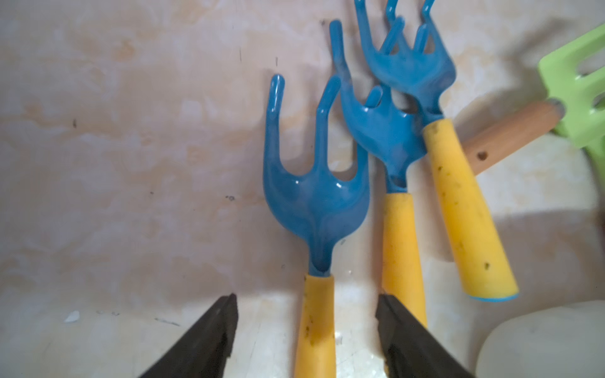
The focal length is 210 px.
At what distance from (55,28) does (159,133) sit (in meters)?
0.088

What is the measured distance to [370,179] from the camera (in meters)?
0.151

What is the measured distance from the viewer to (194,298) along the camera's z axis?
0.408 ft

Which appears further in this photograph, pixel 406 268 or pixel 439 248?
pixel 439 248

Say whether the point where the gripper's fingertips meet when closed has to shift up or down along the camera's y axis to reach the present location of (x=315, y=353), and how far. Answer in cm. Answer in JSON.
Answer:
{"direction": "down", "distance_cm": 3.1}

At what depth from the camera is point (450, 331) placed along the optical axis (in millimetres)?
145

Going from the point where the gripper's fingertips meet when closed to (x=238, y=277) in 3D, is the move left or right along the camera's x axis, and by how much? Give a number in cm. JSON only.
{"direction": "left", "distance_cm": 4.1}

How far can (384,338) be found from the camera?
3.47 inches

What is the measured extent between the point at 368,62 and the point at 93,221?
199 mm

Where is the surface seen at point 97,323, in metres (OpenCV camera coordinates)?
(-0.114, 0.070, 0.116)

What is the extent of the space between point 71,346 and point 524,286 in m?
0.292

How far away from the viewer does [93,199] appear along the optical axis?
0.123 m

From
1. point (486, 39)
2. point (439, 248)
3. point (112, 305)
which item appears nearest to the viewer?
point (112, 305)

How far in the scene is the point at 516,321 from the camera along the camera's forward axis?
147 millimetres

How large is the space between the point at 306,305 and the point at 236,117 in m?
0.117

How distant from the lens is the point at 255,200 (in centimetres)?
13.7

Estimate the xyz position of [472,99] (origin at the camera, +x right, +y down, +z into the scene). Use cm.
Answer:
(13.6, -6.7, 17.2)

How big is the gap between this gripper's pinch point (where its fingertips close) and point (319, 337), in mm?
30

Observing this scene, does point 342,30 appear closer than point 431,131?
No

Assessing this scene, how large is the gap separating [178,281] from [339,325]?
3.98 inches

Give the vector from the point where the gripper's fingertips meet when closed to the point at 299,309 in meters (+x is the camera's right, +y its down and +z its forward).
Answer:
(-0.004, 0.021, 0.037)

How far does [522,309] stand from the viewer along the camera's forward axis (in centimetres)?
15.5

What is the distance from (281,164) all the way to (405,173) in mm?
82

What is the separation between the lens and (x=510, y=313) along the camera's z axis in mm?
153

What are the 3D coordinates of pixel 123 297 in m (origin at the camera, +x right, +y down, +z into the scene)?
(-0.103, 0.058, 0.119)

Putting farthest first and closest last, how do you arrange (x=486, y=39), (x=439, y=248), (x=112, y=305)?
(x=486, y=39), (x=439, y=248), (x=112, y=305)
